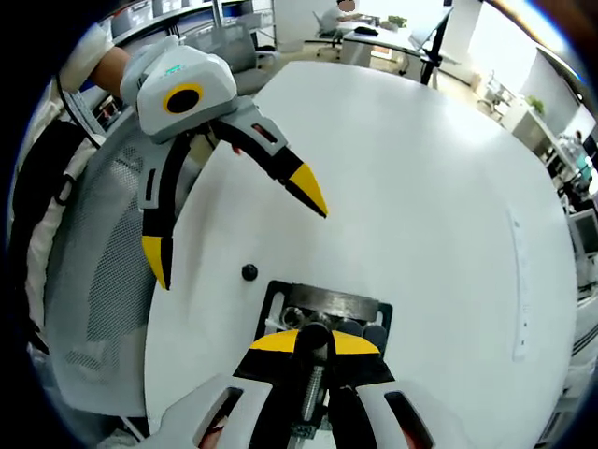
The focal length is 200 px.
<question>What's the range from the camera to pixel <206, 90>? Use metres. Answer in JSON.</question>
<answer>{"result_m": 0.090}</answer>
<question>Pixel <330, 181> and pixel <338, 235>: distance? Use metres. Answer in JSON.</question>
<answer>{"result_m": 0.080}</answer>
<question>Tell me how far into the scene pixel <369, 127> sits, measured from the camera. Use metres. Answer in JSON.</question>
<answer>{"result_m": 0.309}</answer>
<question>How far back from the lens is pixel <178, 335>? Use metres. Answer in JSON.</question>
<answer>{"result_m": 0.187}</answer>
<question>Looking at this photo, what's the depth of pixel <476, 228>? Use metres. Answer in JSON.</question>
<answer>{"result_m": 0.239}</answer>
